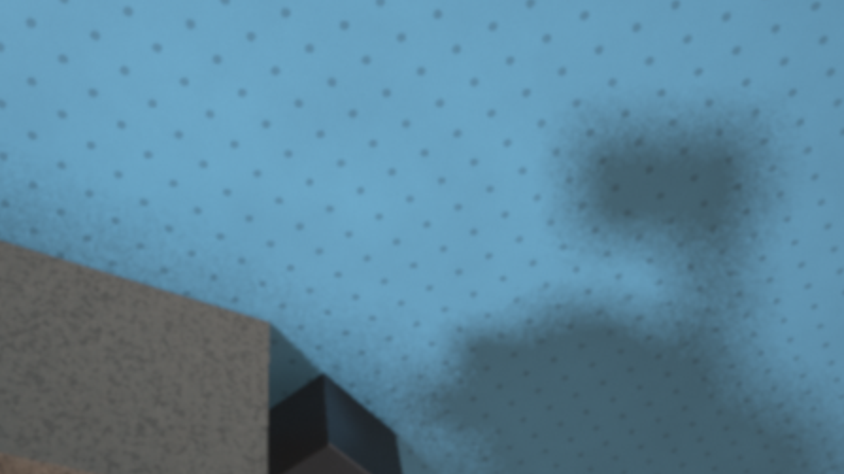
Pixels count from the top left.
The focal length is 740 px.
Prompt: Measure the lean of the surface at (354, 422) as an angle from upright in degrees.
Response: 0°

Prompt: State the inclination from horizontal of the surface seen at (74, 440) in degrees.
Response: 90°

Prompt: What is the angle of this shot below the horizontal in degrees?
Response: 57°

